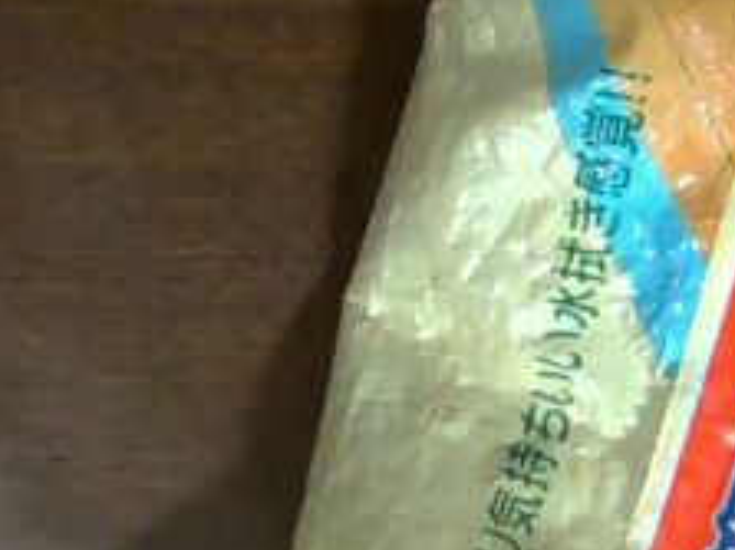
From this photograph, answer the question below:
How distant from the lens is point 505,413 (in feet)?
0.51

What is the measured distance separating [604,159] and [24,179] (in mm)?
90

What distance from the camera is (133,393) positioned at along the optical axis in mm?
179

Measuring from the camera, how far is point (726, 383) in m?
0.14

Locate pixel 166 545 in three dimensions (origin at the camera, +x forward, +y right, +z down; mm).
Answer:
(187, -35, 47)

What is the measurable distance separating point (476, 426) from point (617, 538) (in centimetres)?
2.6

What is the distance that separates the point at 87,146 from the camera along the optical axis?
0.550 feet

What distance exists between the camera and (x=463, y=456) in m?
0.16

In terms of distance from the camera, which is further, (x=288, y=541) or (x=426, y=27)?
(x=288, y=541)

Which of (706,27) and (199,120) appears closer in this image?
(706,27)

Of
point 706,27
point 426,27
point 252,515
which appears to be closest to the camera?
point 706,27

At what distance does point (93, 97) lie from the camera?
0.542 feet

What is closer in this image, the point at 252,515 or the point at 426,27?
the point at 426,27

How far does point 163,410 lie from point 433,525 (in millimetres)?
51

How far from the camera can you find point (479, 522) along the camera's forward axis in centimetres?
15.7

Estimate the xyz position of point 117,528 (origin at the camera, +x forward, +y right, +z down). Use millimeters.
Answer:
(187, -43, 44)

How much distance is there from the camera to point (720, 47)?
125mm

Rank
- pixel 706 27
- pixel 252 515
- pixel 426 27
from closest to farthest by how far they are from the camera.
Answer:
pixel 706 27 → pixel 426 27 → pixel 252 515

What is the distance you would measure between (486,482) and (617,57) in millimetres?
65

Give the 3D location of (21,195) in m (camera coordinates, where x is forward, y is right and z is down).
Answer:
(0.171, -0.054, -0.012)

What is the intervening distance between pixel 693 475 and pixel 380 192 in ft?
0.20

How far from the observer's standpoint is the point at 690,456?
0.14 metres

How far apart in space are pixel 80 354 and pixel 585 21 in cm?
9.8
